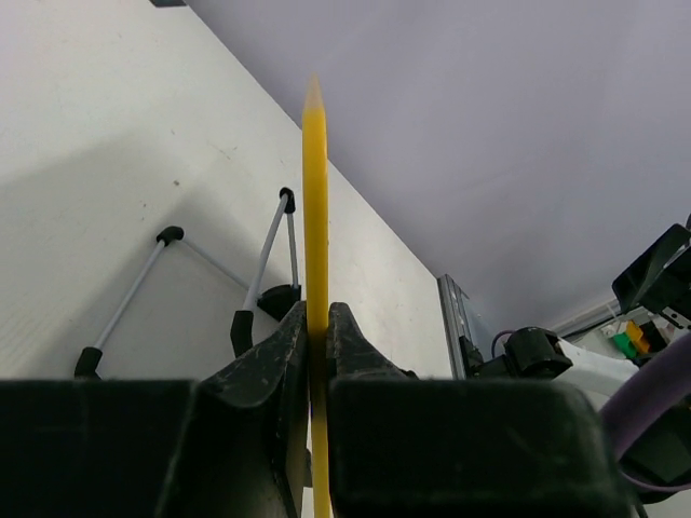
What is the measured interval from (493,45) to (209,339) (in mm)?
663

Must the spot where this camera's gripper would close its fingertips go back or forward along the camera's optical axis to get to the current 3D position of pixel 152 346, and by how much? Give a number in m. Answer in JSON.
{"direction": "forward", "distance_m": 0.133}

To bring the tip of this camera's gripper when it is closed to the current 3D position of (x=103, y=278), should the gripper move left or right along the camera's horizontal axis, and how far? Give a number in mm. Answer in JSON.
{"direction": "left", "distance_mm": 151}

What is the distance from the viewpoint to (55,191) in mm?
289

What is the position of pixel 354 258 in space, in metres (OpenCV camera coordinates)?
(0.025, -0.007, 0.622)

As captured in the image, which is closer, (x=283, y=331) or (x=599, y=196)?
(x=283, y=331)

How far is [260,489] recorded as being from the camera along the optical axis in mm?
64

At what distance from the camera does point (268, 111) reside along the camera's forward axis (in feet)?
2.25

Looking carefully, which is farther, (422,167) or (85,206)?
(422,167)

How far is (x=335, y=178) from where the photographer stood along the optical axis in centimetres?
75.4

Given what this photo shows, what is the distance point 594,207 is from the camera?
82.5cm

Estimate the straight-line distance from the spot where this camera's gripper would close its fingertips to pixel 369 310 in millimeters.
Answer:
424

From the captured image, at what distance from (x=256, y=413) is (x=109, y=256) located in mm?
287

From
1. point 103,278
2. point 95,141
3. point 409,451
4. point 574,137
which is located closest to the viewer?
point 409,451

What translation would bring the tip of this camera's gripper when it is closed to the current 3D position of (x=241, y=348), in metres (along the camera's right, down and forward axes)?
(-0.043, 0.026, 0.065)

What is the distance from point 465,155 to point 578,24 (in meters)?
0.26

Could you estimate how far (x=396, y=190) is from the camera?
2.758 feet

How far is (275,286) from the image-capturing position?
396mm

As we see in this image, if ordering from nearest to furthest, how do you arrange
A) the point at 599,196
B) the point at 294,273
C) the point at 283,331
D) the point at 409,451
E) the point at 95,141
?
the point at 409,451 < the point at 283,331 < the point at 95,141 < the point at 294,273 < the point at 599,196

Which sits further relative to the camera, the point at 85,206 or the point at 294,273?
the point at 294,273

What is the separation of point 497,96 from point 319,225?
2.435ft

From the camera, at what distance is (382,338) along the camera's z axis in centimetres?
55.2

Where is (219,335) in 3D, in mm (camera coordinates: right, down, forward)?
(-93, 57, 335)

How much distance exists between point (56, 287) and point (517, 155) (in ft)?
2.52

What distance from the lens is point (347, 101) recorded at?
0.76 m

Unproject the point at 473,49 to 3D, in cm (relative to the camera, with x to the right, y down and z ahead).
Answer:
(22.7, -35.7, 70.0)

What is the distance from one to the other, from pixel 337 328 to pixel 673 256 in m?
0.56
